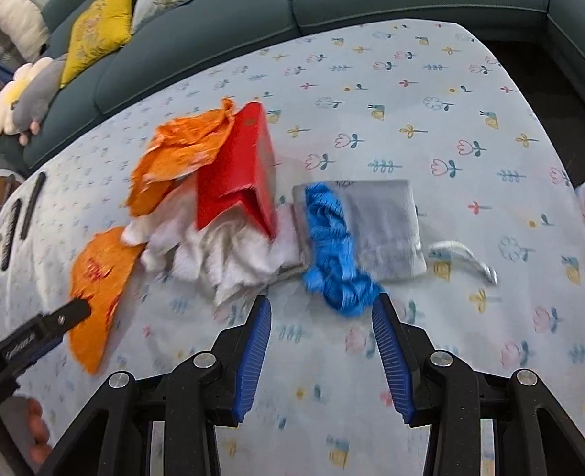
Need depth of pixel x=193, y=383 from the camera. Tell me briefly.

Looks like 7.1 cm.

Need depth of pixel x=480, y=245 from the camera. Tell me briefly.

Looks like 16.2 cm.

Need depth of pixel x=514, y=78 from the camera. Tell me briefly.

Looks like 66.5 cm.

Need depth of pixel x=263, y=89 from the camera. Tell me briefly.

Looks like 29.4 cm.

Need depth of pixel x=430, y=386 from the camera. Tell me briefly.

Looks like 6.8 cm.

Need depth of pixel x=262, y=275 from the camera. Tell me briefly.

Looks like 19.5 cm.

